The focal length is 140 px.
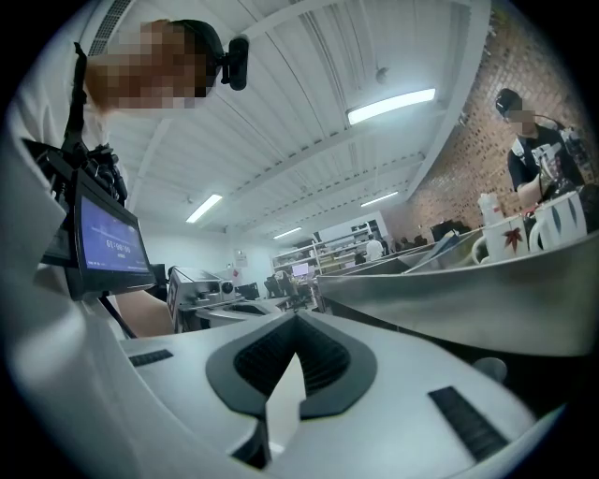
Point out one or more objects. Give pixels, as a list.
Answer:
- cups (536,229)

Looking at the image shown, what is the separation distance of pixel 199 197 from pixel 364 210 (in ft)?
13.215

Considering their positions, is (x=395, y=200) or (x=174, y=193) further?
(x=395, y=200)

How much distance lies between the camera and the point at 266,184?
98.81 inches

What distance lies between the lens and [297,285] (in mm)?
3626

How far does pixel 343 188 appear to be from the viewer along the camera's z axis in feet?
10.038

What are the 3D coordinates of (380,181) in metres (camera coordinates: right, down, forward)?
(1.990, -1.426, 3.088)

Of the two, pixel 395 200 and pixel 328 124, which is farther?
pixel 395 200

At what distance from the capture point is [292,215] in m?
4.039

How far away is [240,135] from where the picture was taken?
1481 mm

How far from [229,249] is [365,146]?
157.05 inches

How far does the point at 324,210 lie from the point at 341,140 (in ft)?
7.900

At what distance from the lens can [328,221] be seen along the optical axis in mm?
4033

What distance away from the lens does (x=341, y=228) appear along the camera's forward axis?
3.851 m

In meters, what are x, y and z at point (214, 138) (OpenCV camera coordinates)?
(-1.075, -1.258, 1.405)

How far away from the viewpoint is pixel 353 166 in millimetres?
2560

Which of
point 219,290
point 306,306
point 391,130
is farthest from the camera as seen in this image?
point 306,306

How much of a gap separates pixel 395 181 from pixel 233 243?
476.7cm
